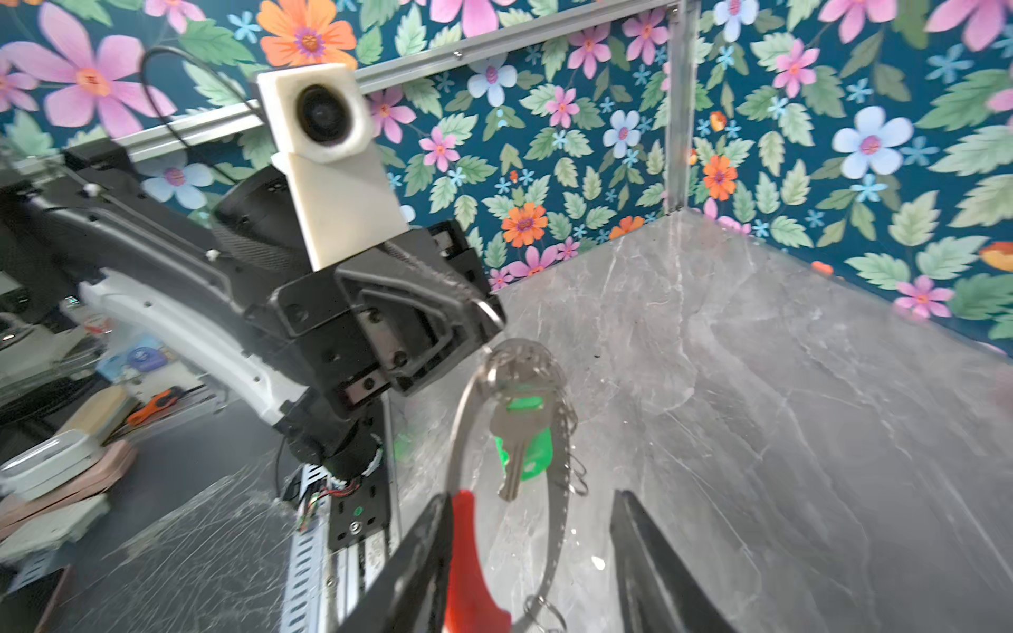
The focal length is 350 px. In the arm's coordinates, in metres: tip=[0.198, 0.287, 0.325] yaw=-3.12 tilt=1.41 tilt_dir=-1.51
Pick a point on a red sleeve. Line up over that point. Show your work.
Red sleeve: at (468, 565)
Going straight down, the gripper lands: below the picture
Gap right in the picture ≈ -0.012 m
Gap up in the picture ≈ -0.015 m (measured in the arm's xy plane; from this camera angle, the point appears above the landing spot)
Picture right, in the arm's axes = (cos(yaw), sin(yaw)) = (cos(-3.12), sin(-3.12)) = (-1.000, -0.022)
Picture up, in the arm's axes = (-sin(yaw), cos(yaw)) = (0.022, -1.000)
Move = gap right * picture right + gap up * picture up = -0.012 * (-1.000, -0.022) + (-0.015) * (0.022, -1.000) = (0.012, 0.015) m
Target = tip + move = (0.198, 0.287) + (0.012, 0.015) = (0.210, 0.302) m
Length of the move = sqrt(0.012^2 + 0.015^2) = 0.019 m
Lined up before moving (within 0.02 m)? 0.019 < 0.02, so yes
